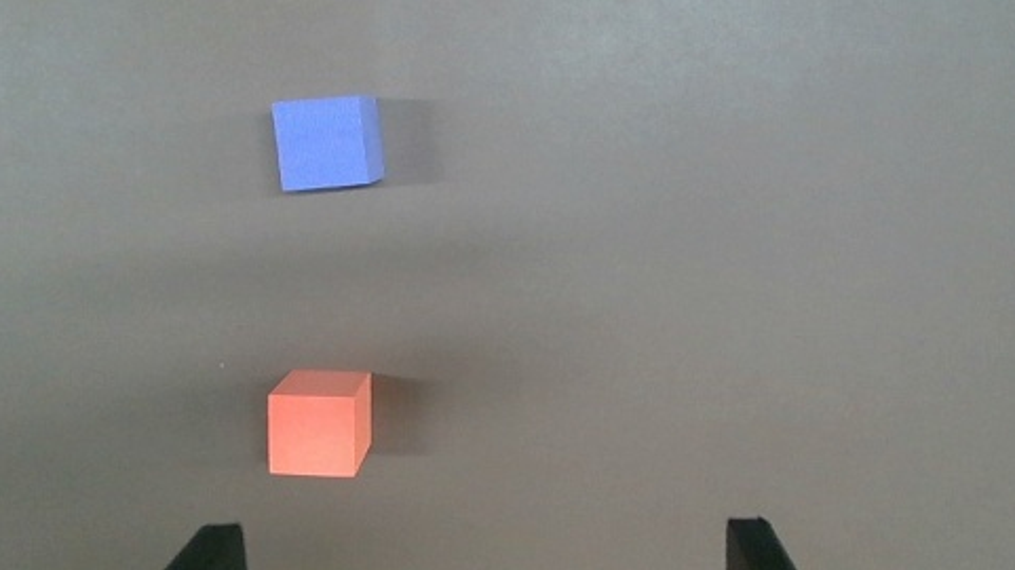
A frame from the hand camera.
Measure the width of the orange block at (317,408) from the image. 0.072 m
